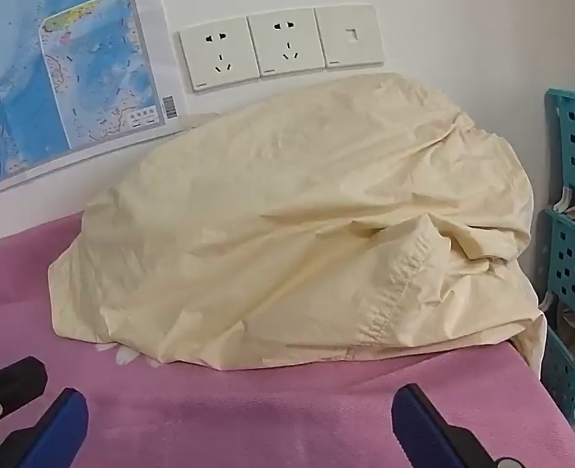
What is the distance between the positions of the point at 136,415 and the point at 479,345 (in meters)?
0.24

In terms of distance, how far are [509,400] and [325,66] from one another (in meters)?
0.41

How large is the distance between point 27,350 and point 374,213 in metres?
0.35

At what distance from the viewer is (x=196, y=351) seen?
0.27 metres

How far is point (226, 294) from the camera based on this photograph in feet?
0.92

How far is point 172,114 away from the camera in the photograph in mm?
432

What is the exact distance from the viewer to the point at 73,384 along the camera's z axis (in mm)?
254

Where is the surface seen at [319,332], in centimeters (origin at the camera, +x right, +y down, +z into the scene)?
(2.1, 6.1, 23.0)

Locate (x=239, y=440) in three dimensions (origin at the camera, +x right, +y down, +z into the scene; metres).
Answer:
(-0.026, 0.123, 0.200)

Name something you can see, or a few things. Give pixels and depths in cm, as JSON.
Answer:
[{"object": "sockets", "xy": [278, 45], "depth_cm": 42.3}]

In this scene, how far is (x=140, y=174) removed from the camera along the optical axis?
0.35m

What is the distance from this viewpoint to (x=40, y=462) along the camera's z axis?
6.2cm

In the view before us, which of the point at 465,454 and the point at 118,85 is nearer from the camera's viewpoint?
the point at 465,454

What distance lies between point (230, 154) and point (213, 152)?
0.062 feet

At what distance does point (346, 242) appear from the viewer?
0.29 m

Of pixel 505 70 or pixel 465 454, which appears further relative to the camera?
pixel 505 70

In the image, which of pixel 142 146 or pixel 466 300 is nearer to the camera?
pixel 466 300

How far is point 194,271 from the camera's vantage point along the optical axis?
0.29 metres
